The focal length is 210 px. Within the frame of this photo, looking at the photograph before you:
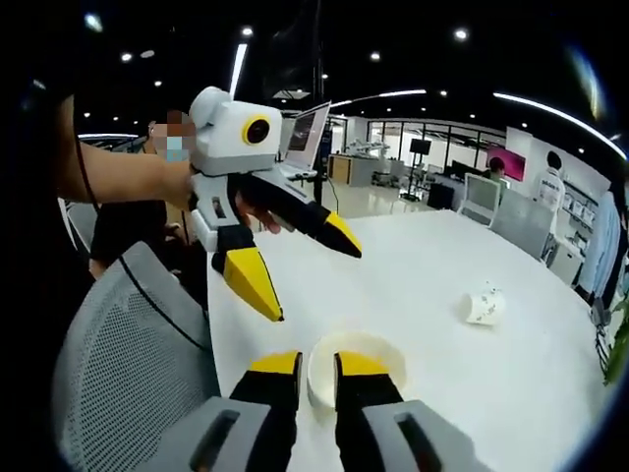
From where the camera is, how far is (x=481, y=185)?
147.7 centimetres

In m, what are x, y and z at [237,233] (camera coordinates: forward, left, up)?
(0.135, 0.054, 0.014)

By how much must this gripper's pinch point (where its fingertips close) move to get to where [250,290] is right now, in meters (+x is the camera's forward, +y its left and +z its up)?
(-0.009, 0.051, 0.034)

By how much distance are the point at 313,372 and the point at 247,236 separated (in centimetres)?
10.7

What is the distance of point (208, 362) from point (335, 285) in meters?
0.264

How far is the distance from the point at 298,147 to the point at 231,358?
733 mm

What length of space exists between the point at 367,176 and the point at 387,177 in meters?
0.552

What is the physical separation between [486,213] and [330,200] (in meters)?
2.628

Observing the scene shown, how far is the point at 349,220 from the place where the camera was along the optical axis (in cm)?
70.4

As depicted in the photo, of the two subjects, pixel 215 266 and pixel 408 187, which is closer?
pixel 215 266

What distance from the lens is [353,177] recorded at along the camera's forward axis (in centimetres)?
470.8

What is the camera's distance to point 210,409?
0.046 metres

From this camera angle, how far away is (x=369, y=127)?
518.6 cm

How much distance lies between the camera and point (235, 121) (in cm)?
13.1

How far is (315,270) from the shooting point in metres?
0.436

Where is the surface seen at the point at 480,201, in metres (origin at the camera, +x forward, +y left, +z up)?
(1.576, -1.674, 0.548)

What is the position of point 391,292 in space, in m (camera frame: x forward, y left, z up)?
(0.381, -0.147, -0.074)

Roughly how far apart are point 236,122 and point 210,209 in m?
0.074

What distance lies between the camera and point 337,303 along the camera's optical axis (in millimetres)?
353

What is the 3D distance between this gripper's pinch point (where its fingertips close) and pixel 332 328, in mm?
184

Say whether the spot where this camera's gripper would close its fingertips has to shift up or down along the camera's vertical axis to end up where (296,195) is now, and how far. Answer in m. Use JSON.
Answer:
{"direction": "up", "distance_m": 0.114}

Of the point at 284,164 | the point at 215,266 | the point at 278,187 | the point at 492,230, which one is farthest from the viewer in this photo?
the point at 492,230

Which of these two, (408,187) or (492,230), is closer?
(492,230)

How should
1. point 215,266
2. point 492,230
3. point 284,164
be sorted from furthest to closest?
point 492,230
point 284,164
point 215,266

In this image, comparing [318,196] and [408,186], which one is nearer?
[318,196]

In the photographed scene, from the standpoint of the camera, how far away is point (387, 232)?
2.092ft

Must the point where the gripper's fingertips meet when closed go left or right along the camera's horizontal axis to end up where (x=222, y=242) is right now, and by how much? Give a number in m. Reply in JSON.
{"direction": "left", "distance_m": 0.073}
